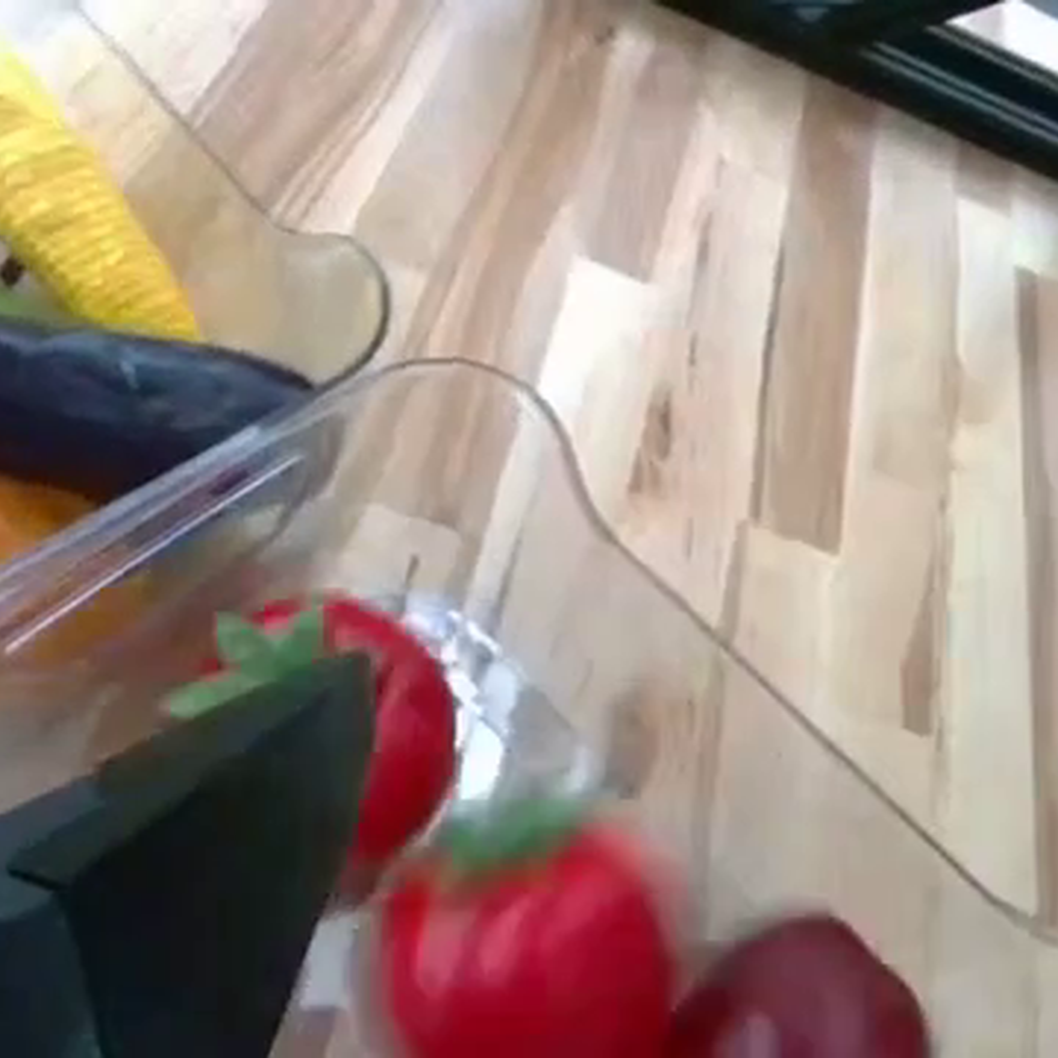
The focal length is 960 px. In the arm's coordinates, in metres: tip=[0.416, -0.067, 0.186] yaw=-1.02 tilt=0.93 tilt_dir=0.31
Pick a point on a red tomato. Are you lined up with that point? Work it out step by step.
Red tomato: at (527, 944)
Going straight down, the gripper lands at: (521, 902)
Error right in the image ≈ 0.001 m
Error up in the image ≈ -0.009 m
Image right, in the arm's axes = (cos(yaw), sin(yaw)) = (cos(-1.02), sin(-1.02)) = (0.523, -0.852)
Image up, in the arm's axes = (-sin(yaw), cos(yaw)) = (0.852, 0.523)
Move = error right × image right + error up × image up = 0.001 × (0.523, -0.852) + (-0.009) × (0.852, 0.523) = (-0.007, -0.006) m
Goal = tip + move = (0.416, -0.067) + (-0.007, -0.006) = (0.409, -0.073) m
Length of the move = √((-0.007)² + (-0.006)²) = 0.009 m
Lined up (within 0.02 m)? 0.009 < 0.02, so yes
